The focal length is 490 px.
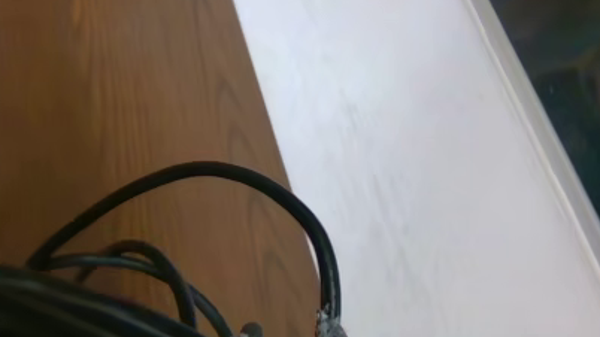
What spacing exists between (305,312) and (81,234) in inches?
13.63

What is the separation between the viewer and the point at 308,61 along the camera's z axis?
0.82 m

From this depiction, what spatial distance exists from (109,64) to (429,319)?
0.53 meters

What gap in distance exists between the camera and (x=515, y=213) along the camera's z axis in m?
0.60

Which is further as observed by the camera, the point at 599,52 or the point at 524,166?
the point at 599,52

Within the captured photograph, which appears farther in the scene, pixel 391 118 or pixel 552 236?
pixel 391 118

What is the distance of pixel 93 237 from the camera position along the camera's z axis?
0.48 meters

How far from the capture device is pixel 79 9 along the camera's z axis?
0.61 m

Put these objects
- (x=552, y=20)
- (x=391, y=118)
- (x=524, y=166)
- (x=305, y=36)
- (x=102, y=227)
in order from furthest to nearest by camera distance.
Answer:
(x=552, y=20), (x=305, y=36), (x=391, y=118), (x=524, y=166), (x=102, y=227)

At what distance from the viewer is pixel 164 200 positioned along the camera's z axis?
576 millimetres

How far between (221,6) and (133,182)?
47.0 cm

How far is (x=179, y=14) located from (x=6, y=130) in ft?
1.28

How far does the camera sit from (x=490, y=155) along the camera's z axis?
2.070 feet

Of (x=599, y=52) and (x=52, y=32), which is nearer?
(x=52, y=32)

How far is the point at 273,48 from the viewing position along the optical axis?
33.98 inches

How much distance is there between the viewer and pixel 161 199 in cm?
57.3

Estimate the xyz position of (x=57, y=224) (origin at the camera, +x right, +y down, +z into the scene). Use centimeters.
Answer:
(-23.4, 5.4, 45.5)

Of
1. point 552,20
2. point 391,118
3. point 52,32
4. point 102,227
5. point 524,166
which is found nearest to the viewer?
point 102,227

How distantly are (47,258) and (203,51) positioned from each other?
1.490 feet

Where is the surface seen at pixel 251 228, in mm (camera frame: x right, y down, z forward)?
(-69, 86, 679)

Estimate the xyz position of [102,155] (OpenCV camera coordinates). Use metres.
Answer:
(-0.221, -0.014, 0.534)

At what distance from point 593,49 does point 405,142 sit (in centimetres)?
171.3

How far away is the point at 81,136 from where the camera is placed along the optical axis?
1.715 ft
